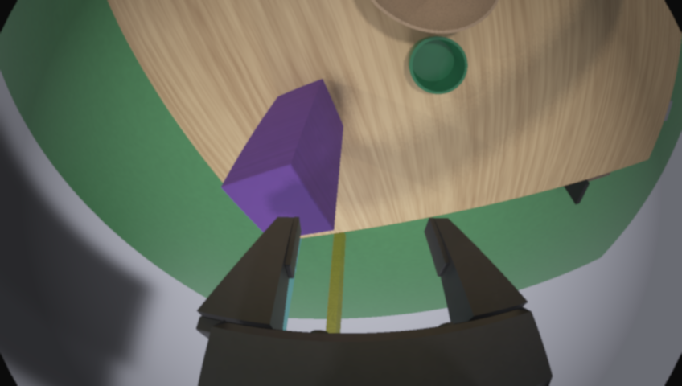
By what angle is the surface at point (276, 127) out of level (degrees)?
90

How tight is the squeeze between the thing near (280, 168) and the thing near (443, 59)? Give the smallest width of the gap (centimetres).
10.0

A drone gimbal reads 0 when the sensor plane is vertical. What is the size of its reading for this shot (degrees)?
44

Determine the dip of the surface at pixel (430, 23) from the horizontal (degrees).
64

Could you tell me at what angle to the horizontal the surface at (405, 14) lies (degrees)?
59

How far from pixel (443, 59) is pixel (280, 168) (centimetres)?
22.9

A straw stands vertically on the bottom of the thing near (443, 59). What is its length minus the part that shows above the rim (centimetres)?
2.6

